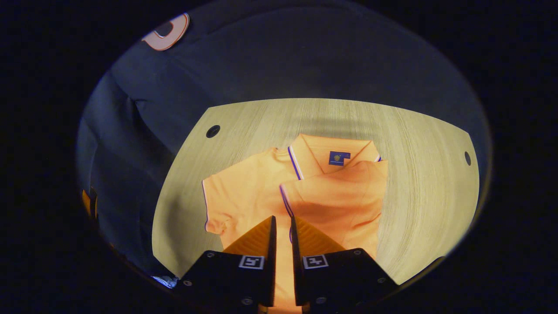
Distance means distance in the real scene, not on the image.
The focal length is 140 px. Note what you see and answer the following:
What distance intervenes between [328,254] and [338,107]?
1.171 ft

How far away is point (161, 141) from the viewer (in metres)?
0.437

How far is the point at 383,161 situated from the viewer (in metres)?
0.210

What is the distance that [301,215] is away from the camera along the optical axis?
0.675 ft

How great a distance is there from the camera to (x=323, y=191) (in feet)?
0.710

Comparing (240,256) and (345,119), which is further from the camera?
(345,119)

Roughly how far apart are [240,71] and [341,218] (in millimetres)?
432

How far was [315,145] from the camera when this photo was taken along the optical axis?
0.266m

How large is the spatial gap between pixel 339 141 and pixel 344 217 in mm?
160

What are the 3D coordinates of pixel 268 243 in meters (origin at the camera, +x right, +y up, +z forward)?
(-0.009, -0.074, 0.093)

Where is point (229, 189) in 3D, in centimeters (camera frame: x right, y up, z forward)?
(-10.5, -6.6, 26.9)

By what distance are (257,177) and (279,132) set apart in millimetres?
129

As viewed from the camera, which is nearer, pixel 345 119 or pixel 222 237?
pixel 222 237

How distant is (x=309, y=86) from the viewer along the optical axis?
0.306 meters

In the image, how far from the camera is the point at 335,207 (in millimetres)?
199

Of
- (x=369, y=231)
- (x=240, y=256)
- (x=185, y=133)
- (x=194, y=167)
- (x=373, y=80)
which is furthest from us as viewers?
(x=185, y=133)

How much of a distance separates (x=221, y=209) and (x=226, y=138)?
0.698 ft

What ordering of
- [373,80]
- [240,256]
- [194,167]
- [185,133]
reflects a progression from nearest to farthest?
[240,256], [373,80], [194,167], [185,133]

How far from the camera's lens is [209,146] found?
1.191 ft

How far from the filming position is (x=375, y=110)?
278mm

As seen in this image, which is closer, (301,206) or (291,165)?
(301,206)

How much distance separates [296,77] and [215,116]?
31.3cm

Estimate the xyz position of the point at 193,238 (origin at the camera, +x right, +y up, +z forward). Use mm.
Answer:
(-205, -207, 233)
